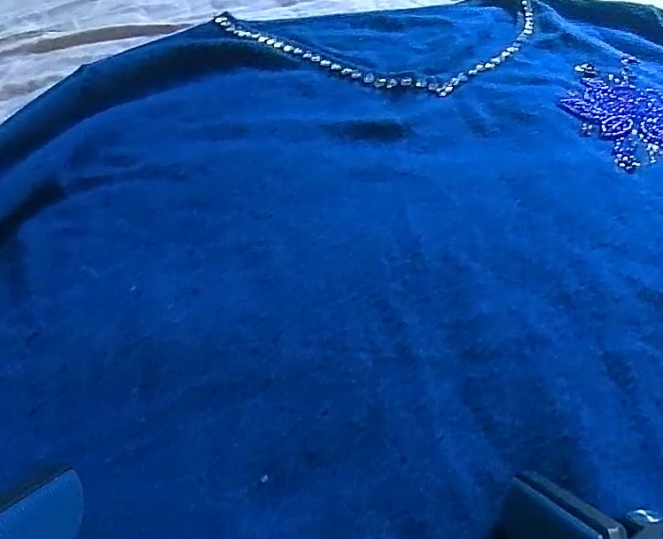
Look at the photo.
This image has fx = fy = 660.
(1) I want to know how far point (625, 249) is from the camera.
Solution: ~216 mm.
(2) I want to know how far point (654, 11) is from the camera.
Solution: ~362 mm.
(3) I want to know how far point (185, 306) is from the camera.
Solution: ~207 mm.
